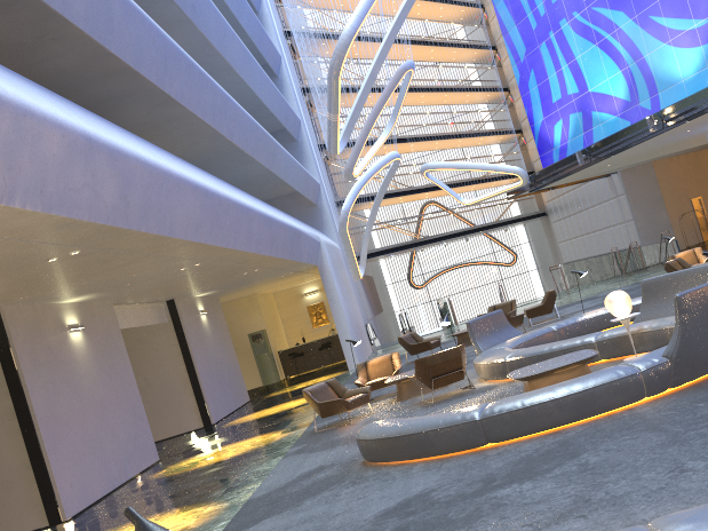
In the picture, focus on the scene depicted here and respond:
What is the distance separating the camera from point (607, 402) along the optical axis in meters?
10.3

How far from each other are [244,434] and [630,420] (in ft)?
41.7

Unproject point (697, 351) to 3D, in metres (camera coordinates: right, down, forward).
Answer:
(3.64, 0.92, 10.53)

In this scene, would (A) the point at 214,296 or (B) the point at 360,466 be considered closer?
(B) the point at 360,466

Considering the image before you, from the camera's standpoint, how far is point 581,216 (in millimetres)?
52870

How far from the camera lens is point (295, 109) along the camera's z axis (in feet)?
129

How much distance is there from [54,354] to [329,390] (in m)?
4.66

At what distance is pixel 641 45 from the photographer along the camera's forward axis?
31.8 m

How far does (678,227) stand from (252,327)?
66.2 ft

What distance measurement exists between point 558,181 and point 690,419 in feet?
103

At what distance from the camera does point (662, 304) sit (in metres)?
14.4

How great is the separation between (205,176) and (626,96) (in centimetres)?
2050

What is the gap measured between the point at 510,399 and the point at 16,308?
9092mm

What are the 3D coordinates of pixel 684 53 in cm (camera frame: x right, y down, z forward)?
(988, -635, 2977)

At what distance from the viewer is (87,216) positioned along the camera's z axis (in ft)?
34.1

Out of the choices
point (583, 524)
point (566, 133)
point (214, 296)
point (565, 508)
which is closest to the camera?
point (583, 524)

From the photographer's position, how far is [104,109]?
63.3 feet

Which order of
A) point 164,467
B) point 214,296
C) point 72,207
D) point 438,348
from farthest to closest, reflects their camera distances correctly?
1. point 214,296
2. point 438,348
3. point 164,467
4. point 72,207

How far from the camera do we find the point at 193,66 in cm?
1791

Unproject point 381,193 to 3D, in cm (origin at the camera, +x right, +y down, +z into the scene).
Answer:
(97, -249, 3540)

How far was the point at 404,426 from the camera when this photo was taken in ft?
37.2

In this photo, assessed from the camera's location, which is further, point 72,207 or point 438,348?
point 438,348

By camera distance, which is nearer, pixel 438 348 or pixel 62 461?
pixel 62 461
